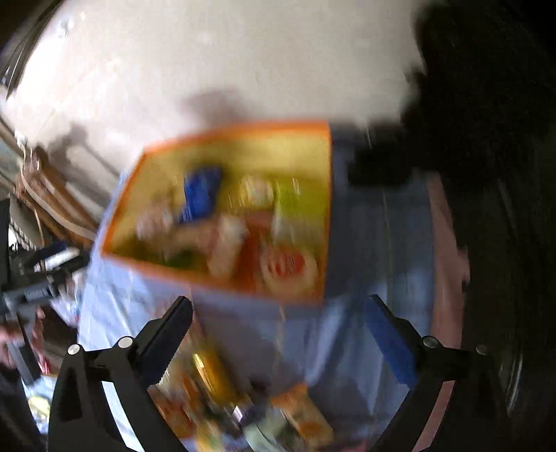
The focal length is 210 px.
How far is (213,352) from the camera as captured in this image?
0.258 metres

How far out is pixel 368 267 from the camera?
268 millimetres

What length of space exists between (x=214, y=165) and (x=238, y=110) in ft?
0.341

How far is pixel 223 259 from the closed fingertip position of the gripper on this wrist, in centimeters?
15.2

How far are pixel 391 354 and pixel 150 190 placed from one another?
415 mm

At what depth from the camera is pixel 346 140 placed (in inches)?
12.78

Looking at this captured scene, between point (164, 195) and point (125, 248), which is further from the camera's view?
point (164, 195)

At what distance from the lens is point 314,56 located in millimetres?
202

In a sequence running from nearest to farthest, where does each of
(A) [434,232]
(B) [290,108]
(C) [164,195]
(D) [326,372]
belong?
(D) [326,372] → (A) [434,232] → (B) [290,108] → (C) [164,195]

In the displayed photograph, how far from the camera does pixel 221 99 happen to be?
11.24 inches

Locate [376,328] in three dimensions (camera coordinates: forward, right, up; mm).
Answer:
(90, 48, -46)

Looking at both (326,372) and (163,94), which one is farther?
(163,94)

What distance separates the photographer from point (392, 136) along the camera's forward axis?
216mm

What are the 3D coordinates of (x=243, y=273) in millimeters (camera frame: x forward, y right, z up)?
(275, -46, -49)

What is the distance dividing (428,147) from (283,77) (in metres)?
0.220

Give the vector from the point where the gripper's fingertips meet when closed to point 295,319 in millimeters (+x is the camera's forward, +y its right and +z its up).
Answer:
(133, 21, -73)

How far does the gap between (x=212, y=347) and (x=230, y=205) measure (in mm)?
220

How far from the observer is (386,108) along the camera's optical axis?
255 mm

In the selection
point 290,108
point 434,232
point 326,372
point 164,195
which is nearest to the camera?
point 326,372

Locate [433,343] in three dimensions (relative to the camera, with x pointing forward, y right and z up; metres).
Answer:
(0.060, 0.061, -0.043)

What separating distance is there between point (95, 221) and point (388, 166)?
129.9 centimetres

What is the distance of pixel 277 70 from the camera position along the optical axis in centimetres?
23.0

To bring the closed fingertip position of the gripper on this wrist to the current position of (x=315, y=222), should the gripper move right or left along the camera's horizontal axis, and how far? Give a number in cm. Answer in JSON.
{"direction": "right", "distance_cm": 4.7}

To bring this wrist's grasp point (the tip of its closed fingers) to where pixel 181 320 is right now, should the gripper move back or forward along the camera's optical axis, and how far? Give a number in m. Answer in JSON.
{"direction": "back", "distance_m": 0.039}

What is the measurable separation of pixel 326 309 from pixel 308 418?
5.66 inches

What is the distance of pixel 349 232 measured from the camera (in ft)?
0.967
